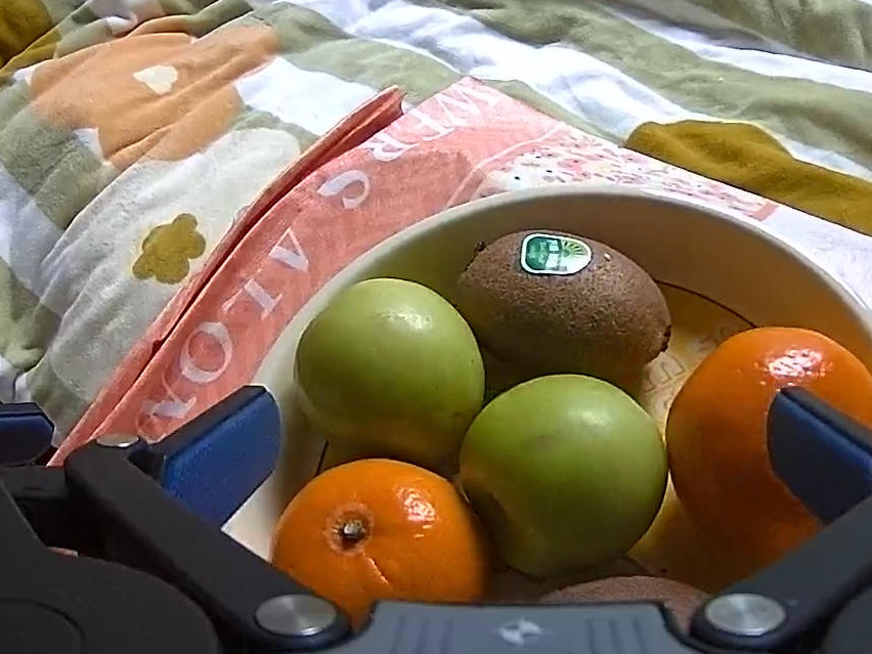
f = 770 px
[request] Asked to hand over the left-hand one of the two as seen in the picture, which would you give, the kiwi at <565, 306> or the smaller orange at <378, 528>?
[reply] The smaller orange.
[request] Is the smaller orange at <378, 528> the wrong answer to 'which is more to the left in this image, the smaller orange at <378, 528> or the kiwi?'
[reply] No.
